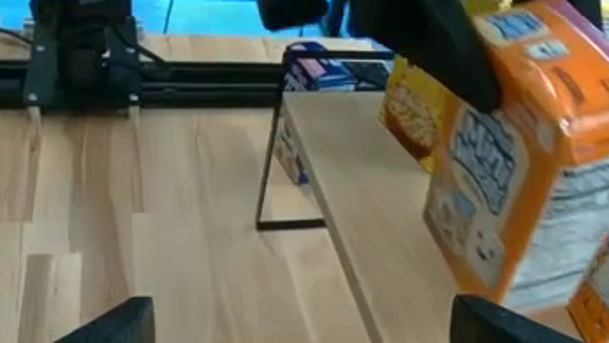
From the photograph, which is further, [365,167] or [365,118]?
[365,118]

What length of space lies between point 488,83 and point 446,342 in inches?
5.42

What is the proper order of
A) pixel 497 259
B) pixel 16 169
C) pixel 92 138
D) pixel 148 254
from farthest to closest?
pixel 92 138, pixel 16 169, pixel 148 254, pixel 497 259

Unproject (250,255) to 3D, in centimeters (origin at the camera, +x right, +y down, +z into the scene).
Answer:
(-4.9, 7.7, 51.0)

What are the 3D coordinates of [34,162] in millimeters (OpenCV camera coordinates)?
(-271, -9, 552)

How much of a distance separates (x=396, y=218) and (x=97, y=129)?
38.8 centimetres

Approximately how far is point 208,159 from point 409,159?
0.868 ft

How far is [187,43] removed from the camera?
0.790 meters

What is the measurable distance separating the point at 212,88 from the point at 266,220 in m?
0.217

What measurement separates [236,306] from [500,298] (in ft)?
0.852

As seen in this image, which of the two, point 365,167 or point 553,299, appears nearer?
point 553,299

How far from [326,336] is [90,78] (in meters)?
0.378

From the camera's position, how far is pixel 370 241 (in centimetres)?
33.5

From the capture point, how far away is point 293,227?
0.547 metres

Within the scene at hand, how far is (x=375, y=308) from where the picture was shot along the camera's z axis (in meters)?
0.297

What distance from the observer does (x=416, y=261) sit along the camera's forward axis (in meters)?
0.330

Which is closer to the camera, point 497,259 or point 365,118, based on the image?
point 497,259

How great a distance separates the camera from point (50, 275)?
1.474 feet

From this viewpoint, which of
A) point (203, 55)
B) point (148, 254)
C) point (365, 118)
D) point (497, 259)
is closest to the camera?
point (497, 259)

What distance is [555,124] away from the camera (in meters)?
0.187

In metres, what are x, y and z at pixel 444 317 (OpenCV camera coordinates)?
(0.073, 0.077, 0.301)

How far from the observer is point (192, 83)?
0.688 meters

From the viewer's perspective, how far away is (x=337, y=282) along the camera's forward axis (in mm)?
505
